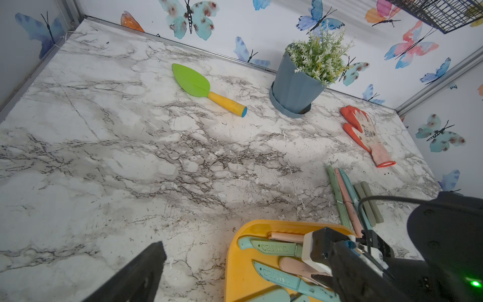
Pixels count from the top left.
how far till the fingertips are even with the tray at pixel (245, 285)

0.081 metres

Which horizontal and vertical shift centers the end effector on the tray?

Right 0.002 metres, down 0.193 metres

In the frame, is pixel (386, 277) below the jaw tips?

Yes

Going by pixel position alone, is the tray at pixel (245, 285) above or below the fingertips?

Below

